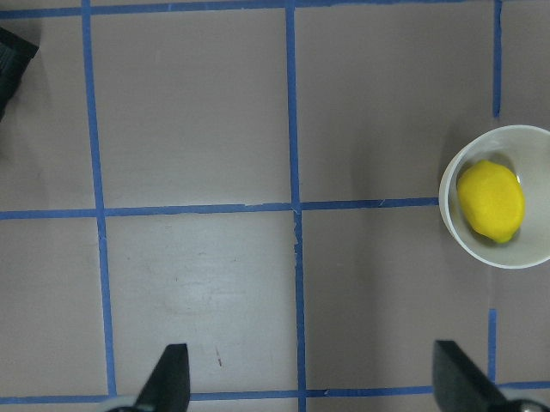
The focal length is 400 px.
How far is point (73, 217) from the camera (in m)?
0.49
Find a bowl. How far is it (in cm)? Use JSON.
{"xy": [518, 255], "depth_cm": 43.8}
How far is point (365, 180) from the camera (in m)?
0.48
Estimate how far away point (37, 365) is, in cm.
50.4
